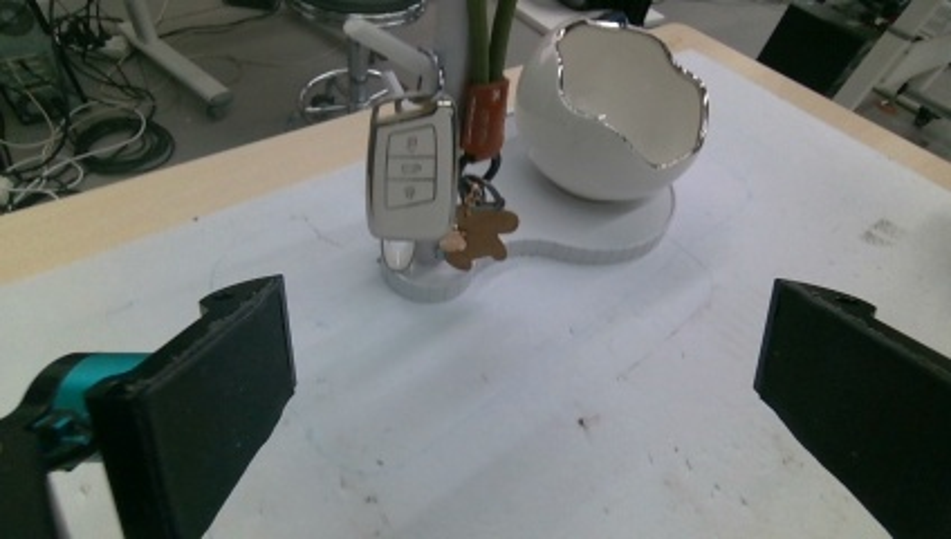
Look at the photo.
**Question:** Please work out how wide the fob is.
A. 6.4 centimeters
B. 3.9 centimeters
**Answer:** B. 3.9 centimeters

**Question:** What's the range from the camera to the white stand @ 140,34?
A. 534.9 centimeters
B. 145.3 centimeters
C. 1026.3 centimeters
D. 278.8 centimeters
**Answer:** B. 145.3 centimeters

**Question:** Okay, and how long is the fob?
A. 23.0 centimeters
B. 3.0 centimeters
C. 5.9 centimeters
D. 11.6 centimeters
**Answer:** C. 5.9 centimeters

